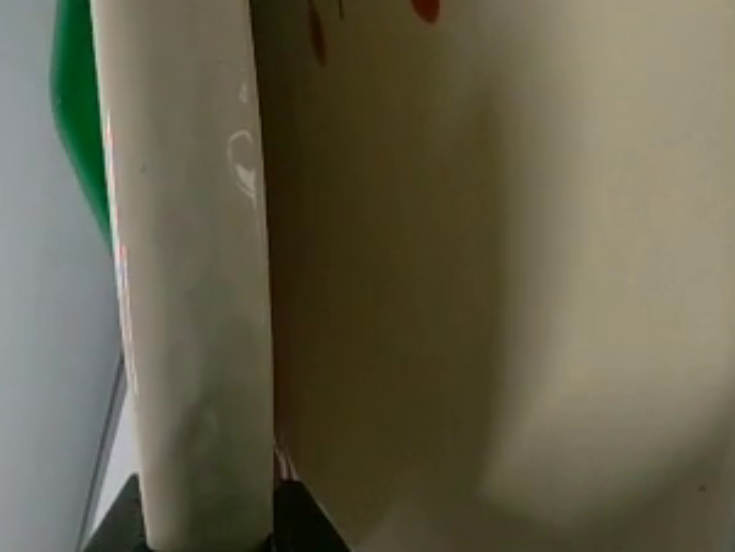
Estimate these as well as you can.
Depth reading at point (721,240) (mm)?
It's about 103 mm away.
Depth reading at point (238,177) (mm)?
It's about 100 mm away.
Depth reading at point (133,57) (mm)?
It's about 95 mm away.
